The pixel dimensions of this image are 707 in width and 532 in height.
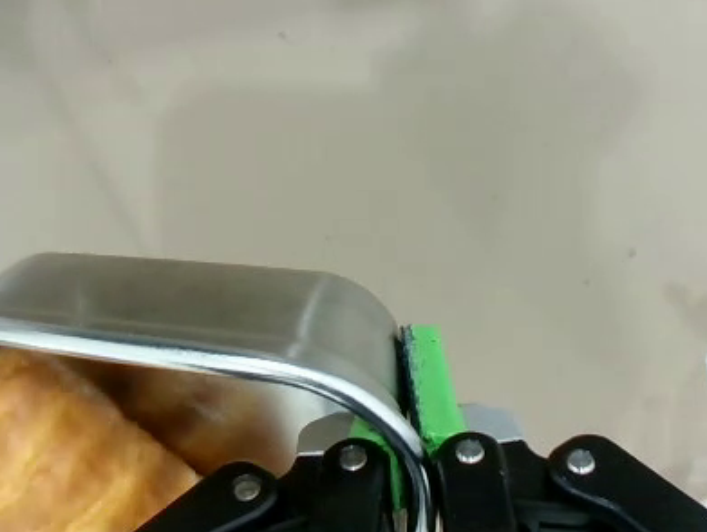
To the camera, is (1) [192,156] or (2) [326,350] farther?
(1) [192,156]

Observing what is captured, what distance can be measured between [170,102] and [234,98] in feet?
0.106

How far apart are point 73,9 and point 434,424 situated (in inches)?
11.07

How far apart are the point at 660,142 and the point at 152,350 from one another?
9.75 inches

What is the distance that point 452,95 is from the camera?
0.281 m

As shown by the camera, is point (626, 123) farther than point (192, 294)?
Yes

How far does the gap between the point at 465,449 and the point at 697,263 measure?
0.238 metres

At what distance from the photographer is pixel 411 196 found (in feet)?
0.978

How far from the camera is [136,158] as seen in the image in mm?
310

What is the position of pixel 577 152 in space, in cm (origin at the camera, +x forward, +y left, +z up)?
(28.2, -10.1, 5.1)

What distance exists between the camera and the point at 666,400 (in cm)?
31.4

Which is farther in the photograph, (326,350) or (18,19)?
(18,19)

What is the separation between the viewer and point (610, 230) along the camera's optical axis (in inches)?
11.45

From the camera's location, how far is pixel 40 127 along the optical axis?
0.313 m

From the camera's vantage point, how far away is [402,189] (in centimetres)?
29.8

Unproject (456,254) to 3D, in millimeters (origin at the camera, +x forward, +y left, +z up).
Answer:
(304, -48, 5)

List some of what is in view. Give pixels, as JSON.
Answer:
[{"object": "croissant", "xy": [46, 447]}]

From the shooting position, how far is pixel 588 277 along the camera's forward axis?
0.299m
